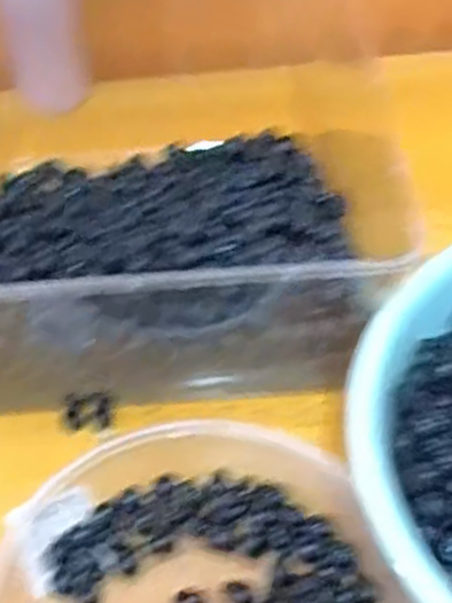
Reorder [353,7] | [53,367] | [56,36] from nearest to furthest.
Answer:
[53,367]
[56,36]
[353,7]

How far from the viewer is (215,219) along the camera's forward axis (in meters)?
0.558

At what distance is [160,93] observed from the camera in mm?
736

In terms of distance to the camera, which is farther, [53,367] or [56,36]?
[56,36]

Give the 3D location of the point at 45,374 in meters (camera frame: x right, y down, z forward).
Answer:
(-0.110, 0.044, 0.475)

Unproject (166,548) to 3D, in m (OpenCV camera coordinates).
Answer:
(-0.035, 0.145, 0.450)

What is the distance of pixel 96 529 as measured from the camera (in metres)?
0.450

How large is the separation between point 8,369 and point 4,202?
0.187 meters

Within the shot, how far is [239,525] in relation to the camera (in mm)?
454

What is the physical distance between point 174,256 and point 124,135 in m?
0.224

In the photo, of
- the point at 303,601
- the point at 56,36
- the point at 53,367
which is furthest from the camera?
the point at 56,36

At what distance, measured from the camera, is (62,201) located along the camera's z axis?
0.611 m

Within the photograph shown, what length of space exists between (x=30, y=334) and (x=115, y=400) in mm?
88

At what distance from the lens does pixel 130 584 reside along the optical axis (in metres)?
0.441

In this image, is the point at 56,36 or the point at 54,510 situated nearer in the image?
the point at 54,510

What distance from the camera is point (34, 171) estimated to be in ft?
2.175

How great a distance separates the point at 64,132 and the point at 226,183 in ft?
0.576

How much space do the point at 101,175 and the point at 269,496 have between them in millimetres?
314

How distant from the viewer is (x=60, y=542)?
0.443 meters

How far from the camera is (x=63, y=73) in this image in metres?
0.695

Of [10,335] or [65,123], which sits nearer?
[10,335]

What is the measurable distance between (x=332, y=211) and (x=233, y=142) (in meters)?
0.148

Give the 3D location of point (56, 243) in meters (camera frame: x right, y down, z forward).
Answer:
(-0.117, -0.039, 0.544)
